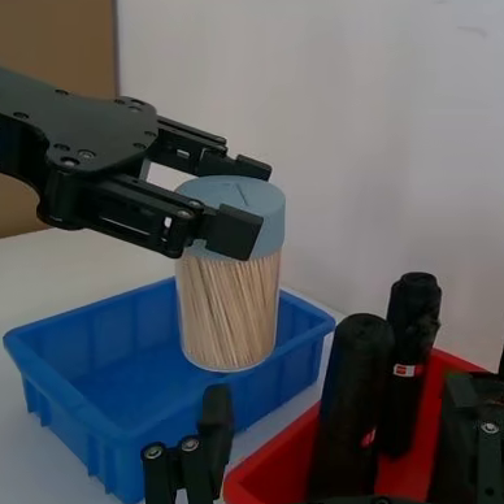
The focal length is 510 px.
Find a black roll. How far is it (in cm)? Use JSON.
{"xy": [343, 465], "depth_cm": 32.6}
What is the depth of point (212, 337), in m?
0.227
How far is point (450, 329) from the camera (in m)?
0.572
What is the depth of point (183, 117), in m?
0.756
